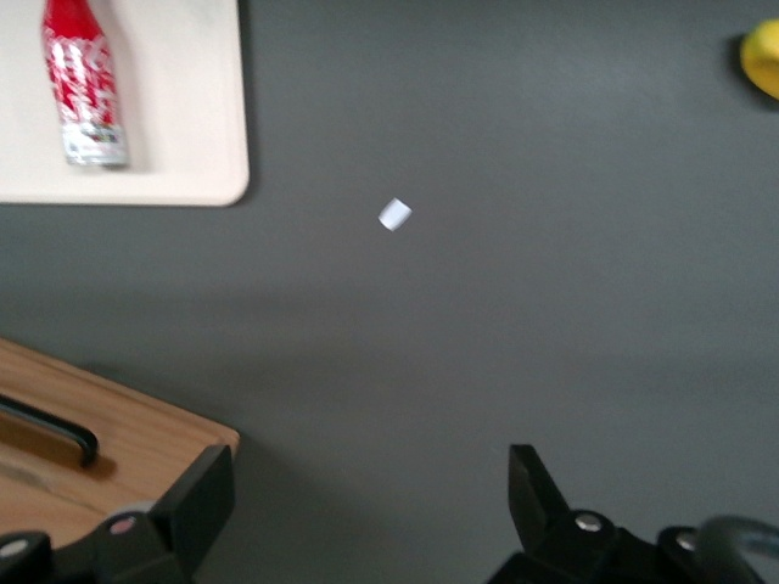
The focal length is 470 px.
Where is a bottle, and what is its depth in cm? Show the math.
Position in the image: (80, 83)
Edge pixels: (52, 90), (114, 76)
Apparent size = sqrt((114 - 52)**2 + (90 - 76)**2) = 64 px
Actual size ~ 5.8 cm
Distance from the camera = focal length * actual size / apparent size = 470 * 5.8 / 64 = 42.6 cm
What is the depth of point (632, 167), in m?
0.456
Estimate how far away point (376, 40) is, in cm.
44.0
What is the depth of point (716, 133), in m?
0.443
